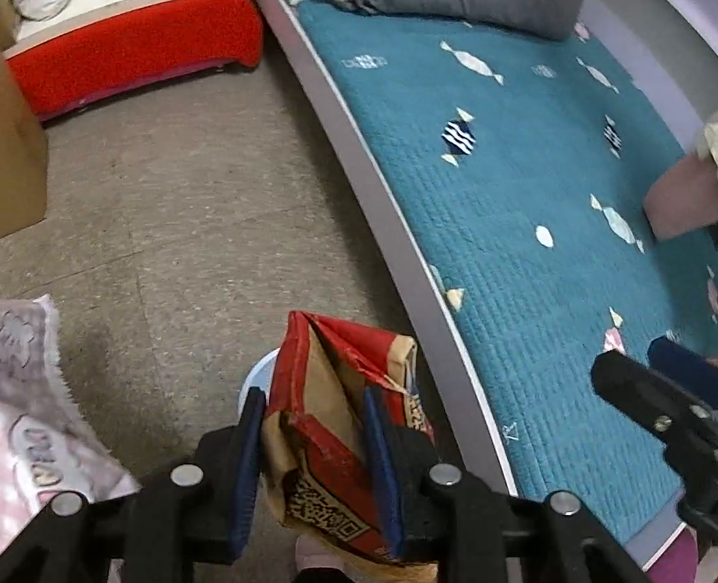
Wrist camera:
Does the photo show a crumpled red-and-brown paper bag? (Y/N)

Y.

Is the spot at 245,133 less than 57in away from where the picture was taken? (Y/N)

Y.

